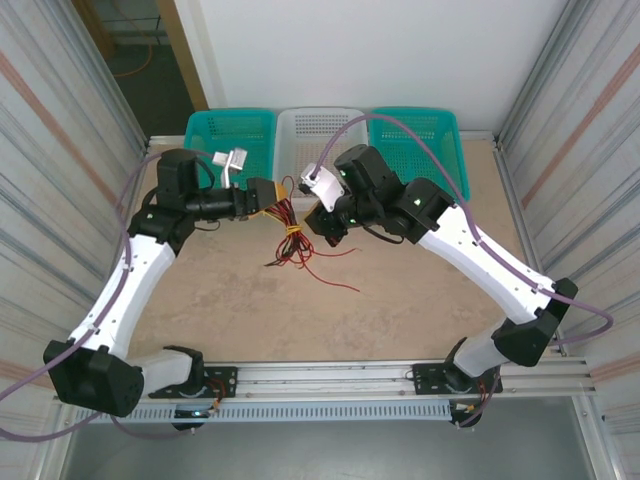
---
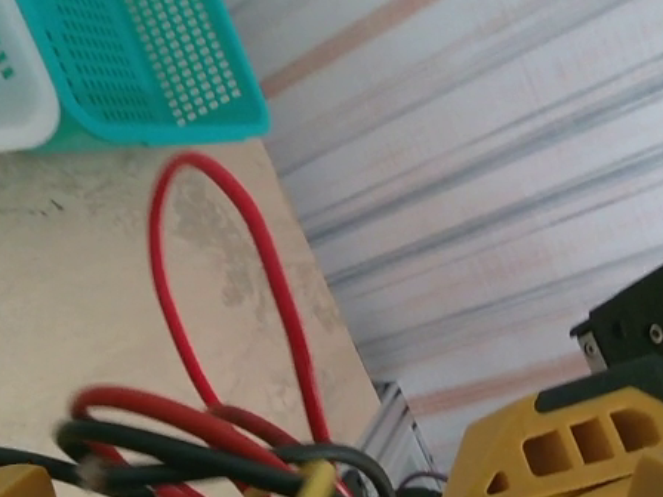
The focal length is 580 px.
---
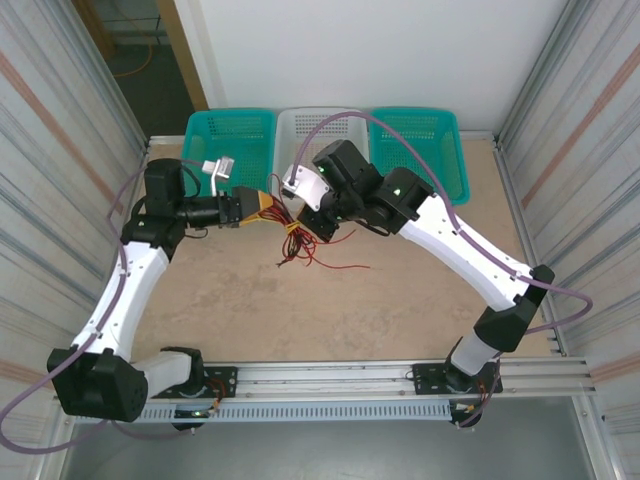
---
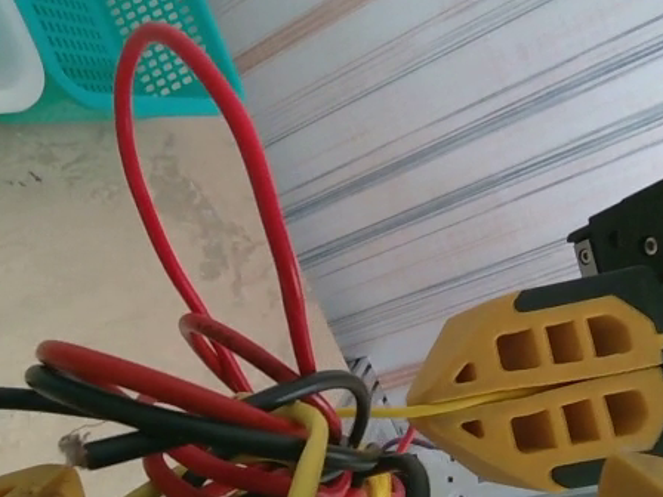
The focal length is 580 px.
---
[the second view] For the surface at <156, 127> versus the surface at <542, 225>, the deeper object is the surface at <542, 225>.
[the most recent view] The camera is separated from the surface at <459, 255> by 82 cm.
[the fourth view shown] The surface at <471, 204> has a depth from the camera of 79 cm.
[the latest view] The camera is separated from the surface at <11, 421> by 37 cm.
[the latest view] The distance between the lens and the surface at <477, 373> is 15 cm.
